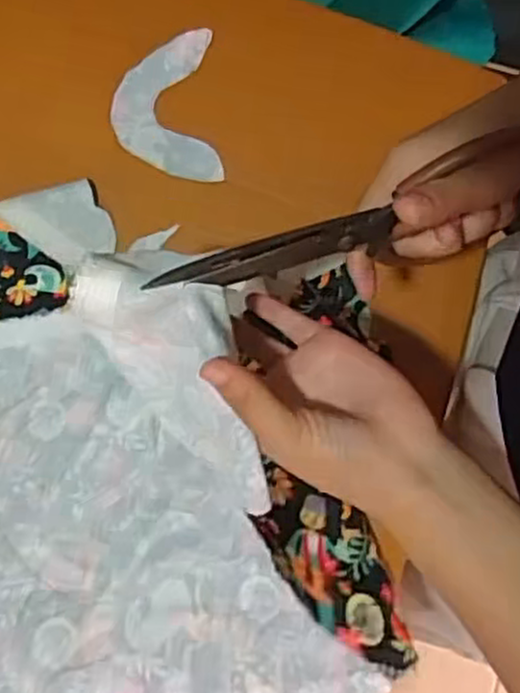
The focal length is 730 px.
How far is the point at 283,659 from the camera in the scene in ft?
1.715

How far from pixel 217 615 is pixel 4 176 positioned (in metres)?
0.458

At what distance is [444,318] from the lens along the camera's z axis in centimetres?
54.3

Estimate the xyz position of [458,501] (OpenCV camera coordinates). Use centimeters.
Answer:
(8.7, 6.2, 34.8)

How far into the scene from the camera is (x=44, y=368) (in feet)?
1.828

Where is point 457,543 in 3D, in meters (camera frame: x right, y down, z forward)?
(0.085, 0.079, 0.347)

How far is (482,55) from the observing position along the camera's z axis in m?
0.662

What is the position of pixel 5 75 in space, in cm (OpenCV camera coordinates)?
(-25.2, -26.8, 68.2)

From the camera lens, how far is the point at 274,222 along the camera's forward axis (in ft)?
1.871

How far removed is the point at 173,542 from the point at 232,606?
5.4 cm

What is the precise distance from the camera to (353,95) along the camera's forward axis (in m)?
0.567

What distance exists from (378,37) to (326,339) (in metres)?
0.319

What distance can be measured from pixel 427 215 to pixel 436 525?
0.139 meters

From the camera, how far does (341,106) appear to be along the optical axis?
56.6 cm

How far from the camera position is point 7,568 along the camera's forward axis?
1.723 ft

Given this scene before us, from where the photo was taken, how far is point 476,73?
1.876 feet
